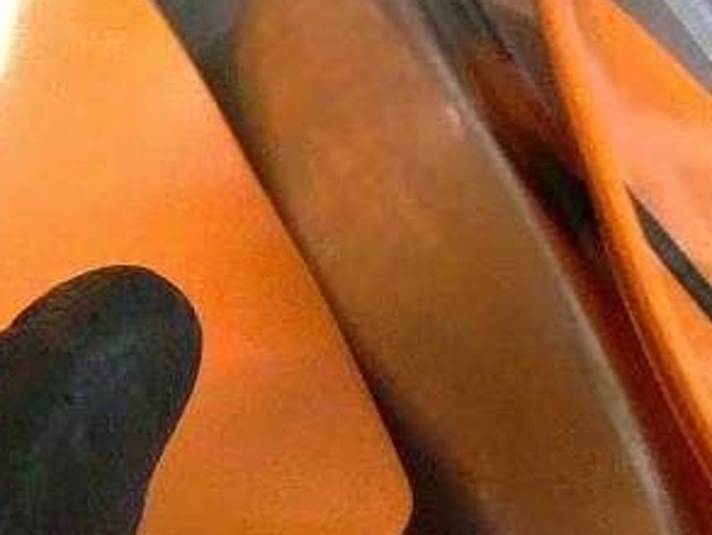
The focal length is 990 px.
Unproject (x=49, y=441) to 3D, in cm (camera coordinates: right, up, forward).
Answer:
(-2.2, -1.3, 7.2)

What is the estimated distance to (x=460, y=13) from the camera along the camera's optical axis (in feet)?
0.69

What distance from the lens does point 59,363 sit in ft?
0.26

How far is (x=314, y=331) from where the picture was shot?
199 mm

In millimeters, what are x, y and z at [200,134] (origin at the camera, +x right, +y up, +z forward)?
(-32, 28, 207)

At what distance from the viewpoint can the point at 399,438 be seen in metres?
0.19

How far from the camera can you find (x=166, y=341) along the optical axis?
0.319 feet

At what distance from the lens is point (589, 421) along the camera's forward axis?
0.17m

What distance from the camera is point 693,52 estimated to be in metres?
0.32

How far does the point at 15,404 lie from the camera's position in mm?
73

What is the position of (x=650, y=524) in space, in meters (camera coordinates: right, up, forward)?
(0.049, -0.043, 0.160)

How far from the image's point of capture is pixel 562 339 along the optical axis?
0.18m
